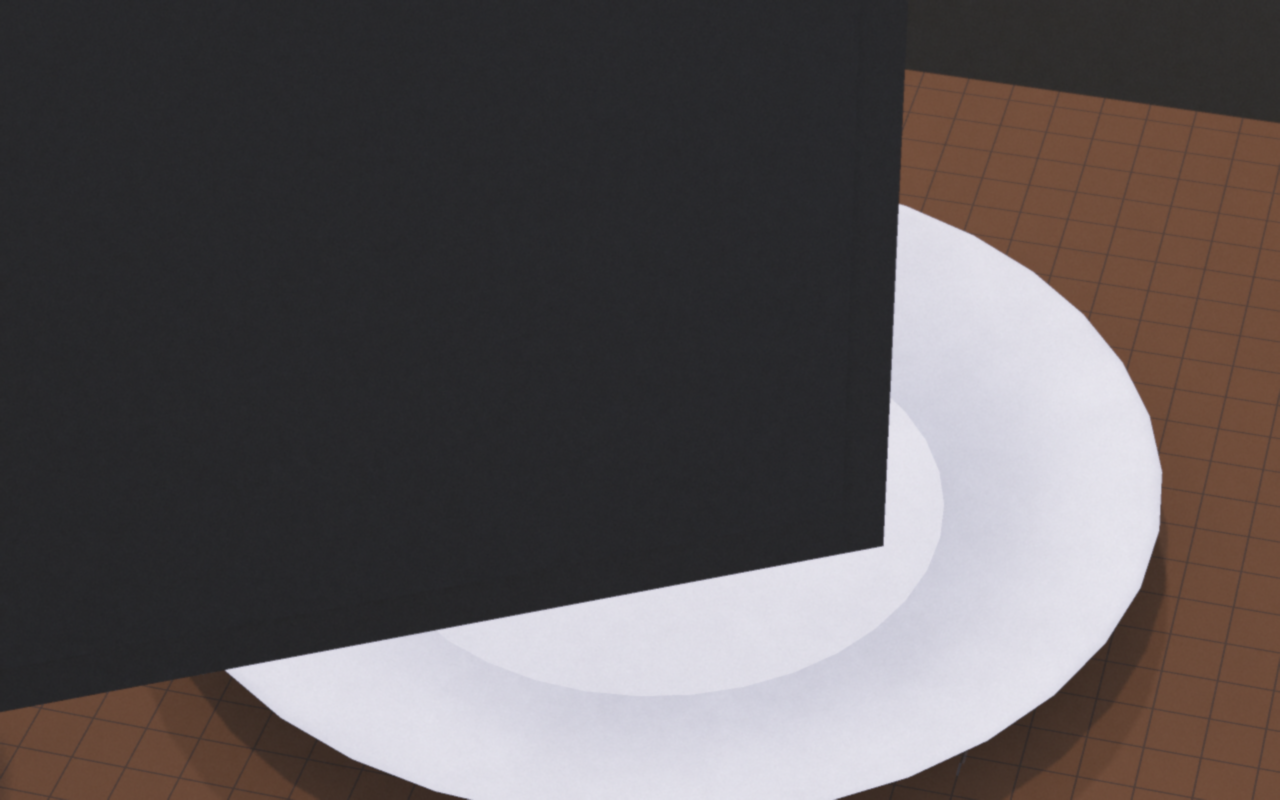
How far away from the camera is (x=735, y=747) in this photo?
2.779ft

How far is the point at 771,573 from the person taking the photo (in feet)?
2.973

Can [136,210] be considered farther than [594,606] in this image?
No

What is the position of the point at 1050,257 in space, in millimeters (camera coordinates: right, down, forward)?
(116, -40, 1015)

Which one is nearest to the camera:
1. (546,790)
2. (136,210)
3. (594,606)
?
(136,210)

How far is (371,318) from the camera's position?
635 mm

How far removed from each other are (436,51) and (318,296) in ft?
0.172

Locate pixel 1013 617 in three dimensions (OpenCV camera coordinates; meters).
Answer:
(0.092, 0.053, 0.881)

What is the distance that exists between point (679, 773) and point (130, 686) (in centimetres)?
19.7

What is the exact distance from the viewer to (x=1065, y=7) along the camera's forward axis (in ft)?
4.452

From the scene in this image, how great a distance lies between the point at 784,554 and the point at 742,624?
0.195 metres

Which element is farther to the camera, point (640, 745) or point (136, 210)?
point (640, 745)

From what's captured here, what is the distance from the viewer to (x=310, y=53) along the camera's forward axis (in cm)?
59.7

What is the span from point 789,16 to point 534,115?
0.047m

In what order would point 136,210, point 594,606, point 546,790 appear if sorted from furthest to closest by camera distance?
point 594,606, point 546,790, point 136,210

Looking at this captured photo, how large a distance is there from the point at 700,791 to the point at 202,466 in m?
0.222

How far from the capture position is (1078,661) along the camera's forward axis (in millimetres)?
861

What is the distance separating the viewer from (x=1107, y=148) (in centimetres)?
105.6

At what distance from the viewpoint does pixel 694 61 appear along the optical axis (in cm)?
61.9

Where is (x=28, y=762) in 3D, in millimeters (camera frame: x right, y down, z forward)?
(-147, 87, 862)

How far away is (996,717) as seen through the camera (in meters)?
0.847

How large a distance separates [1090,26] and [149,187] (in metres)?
0.802

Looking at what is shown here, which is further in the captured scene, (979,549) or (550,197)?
(979,549)
